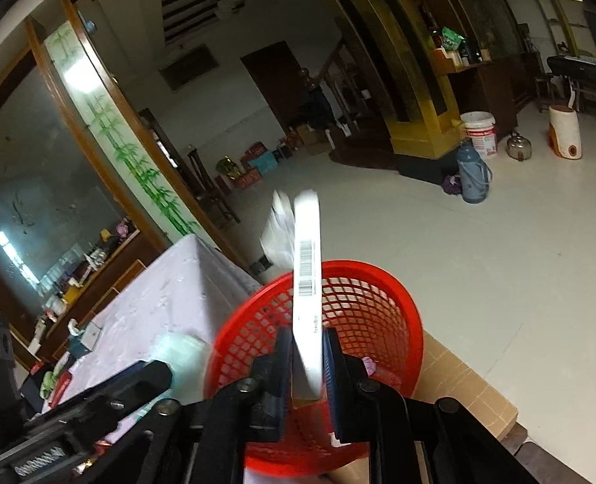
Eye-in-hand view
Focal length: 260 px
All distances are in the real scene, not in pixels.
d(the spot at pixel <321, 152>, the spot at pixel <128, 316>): 336 centimeters
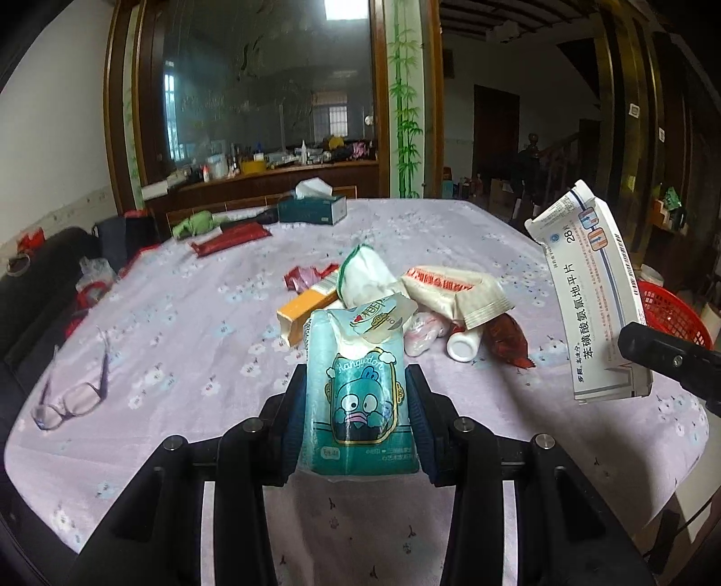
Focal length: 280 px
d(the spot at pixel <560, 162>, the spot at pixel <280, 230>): 339 centimeters
